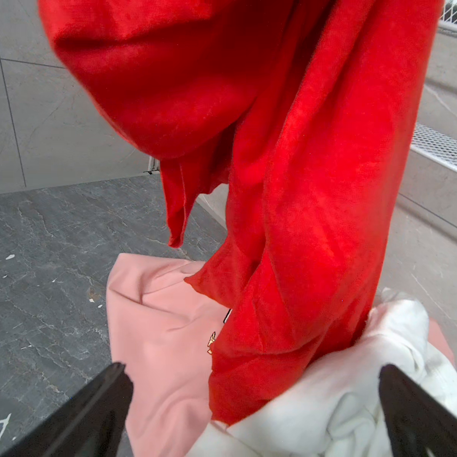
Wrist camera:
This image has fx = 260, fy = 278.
[INFO] required lateral move for the salmon-pink garment located at (162, 336): Left
[INFO] tool tip to the salmon-pink garment located at (162, 336) along axis: 165 mm
